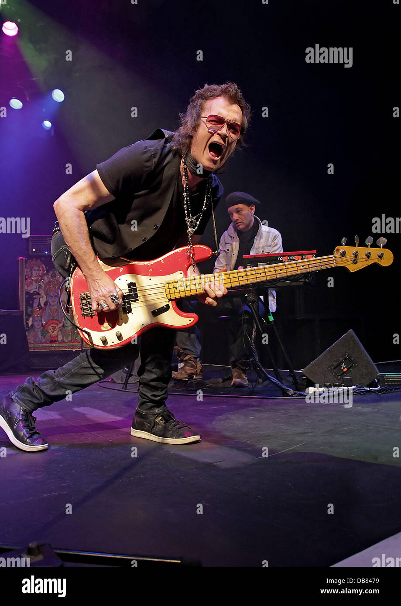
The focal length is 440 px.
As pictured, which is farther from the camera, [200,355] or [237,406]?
[200,355]

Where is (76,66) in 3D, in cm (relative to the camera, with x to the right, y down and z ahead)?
(-184, -352, 656)

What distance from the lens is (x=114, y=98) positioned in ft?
22.4

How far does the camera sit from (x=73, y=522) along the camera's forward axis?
1.44 meters

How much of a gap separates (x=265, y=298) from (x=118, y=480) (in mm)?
3313

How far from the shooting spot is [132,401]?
376 centimetres

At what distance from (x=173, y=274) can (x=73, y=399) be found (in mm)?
1997

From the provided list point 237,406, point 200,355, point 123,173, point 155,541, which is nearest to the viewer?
point 155,541

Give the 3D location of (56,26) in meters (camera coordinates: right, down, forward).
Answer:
(-1.91, -3.67, 5.87)

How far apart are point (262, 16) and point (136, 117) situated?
228 cm

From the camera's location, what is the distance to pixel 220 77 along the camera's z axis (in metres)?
6.30

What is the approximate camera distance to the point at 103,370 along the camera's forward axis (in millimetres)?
2408

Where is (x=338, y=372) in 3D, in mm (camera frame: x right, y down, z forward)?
(1275, 640, 4094)

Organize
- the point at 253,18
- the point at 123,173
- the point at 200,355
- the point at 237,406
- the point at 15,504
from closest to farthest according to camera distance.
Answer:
1. the point at 15,504
2. the point at 123,173
3. the point at 237,406
4. the point at 253,18
5. the point at 200,355

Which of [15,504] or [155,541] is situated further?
[15,504]

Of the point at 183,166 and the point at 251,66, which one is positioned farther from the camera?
the point at 251,66

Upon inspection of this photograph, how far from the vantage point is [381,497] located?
5.40 ft

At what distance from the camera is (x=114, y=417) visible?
3178mm

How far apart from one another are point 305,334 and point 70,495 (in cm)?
503

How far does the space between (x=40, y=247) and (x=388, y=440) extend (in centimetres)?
557

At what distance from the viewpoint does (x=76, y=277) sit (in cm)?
235

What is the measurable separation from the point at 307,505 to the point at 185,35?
617cm
